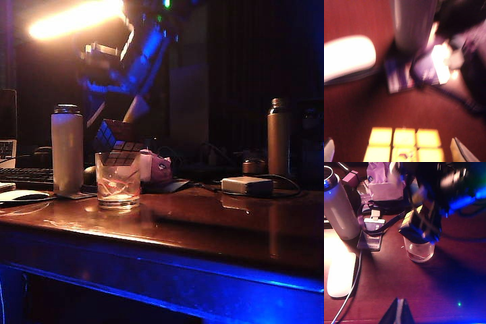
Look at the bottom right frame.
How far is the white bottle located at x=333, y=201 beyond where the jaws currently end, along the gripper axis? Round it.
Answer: 0.31 m.
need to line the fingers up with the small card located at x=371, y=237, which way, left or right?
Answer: Left.
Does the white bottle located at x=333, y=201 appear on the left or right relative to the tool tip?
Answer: Left.
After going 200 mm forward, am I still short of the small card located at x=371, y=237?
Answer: Yes.
